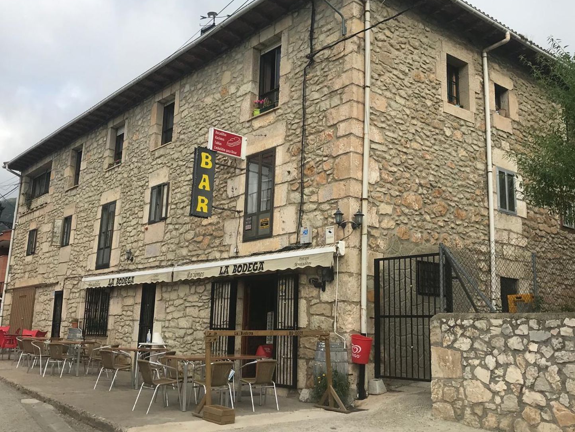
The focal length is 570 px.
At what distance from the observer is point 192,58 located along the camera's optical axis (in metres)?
12.8

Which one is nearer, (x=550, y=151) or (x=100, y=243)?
(x=550, y=151)

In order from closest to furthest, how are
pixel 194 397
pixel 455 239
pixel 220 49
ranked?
pixel 194 397 < pixel 455 239 < pixel 220 49

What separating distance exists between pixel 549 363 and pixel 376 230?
371 cm

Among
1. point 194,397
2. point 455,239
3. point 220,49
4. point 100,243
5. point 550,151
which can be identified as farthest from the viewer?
point 100,243

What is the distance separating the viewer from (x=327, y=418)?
279 inches

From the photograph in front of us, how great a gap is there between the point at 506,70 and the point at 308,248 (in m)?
6.71

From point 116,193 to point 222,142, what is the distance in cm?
568

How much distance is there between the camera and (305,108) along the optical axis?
32.3 feet

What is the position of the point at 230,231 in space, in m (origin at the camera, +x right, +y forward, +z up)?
(-1.10, 10.97, -0.29)

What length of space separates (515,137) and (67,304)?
1286 cm

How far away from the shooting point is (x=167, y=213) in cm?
1292

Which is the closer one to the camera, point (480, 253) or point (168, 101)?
point (480, 253)

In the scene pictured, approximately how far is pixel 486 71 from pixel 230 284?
6804 mm

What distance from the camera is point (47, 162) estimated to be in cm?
2022

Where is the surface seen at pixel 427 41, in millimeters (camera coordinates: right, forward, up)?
(2684, 10663, 3342)

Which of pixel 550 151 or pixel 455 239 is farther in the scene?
pixel 455 239

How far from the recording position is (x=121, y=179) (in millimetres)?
15157

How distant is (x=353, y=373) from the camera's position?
27.4ft

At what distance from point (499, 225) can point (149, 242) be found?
785cm

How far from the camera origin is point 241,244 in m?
10.6

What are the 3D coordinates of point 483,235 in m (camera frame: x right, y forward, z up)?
(3.80, 10.90, -0.37)

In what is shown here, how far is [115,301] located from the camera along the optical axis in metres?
14.3
